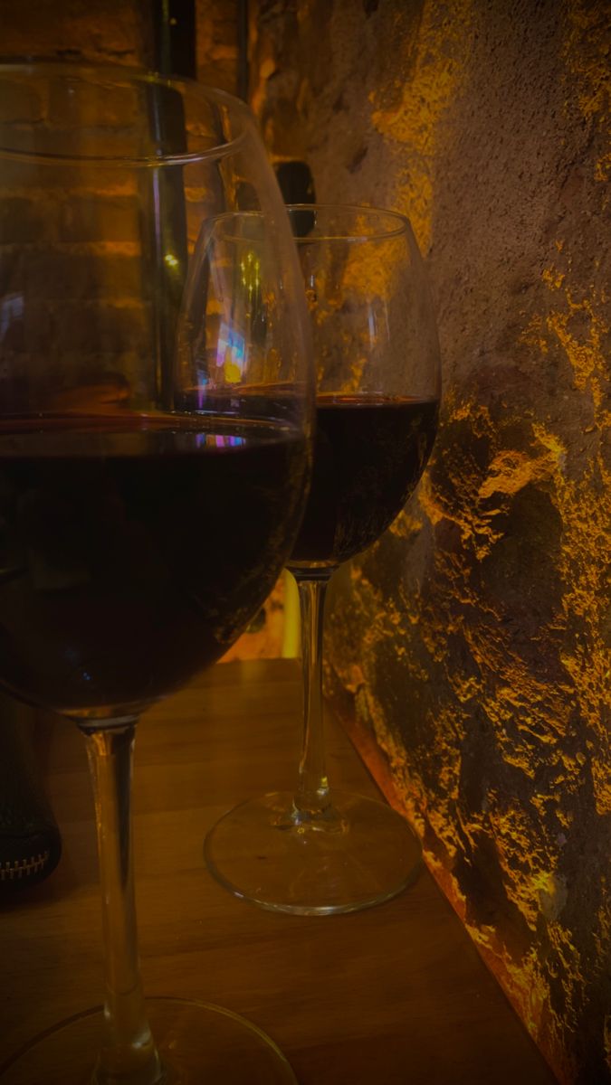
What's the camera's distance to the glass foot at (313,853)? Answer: 43.4 centimeters.
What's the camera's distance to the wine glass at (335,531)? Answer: 41.3 centimeters.
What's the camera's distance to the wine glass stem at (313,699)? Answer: 45.1 centimeters.
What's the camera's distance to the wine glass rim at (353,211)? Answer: 43.1 centimeters.
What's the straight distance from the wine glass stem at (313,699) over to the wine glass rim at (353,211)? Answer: 16.7 centimeters.
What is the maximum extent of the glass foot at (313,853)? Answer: 7.1 centimeters.
